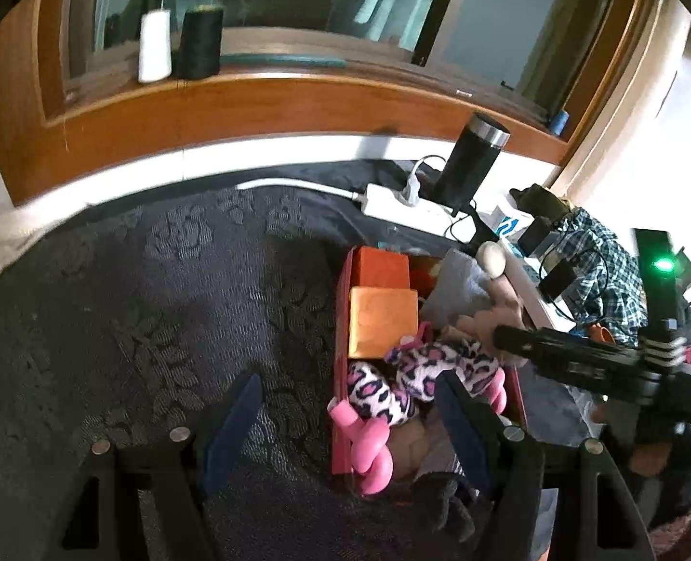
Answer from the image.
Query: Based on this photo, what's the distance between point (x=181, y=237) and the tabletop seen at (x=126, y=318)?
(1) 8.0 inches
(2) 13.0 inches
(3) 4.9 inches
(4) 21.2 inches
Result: 3
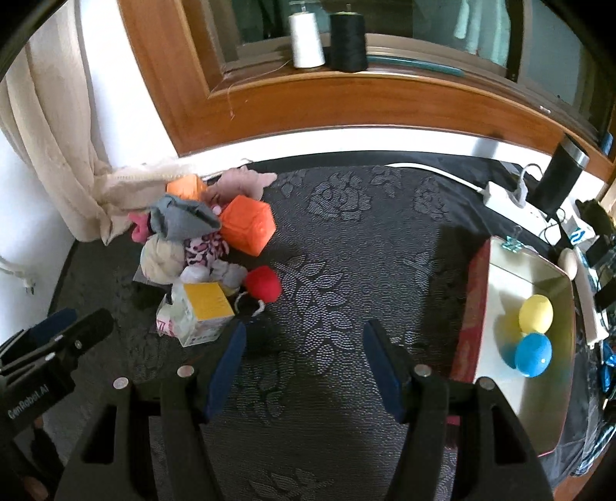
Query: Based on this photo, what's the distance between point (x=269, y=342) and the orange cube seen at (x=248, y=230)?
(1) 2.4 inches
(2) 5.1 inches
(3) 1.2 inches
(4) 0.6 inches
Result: 2
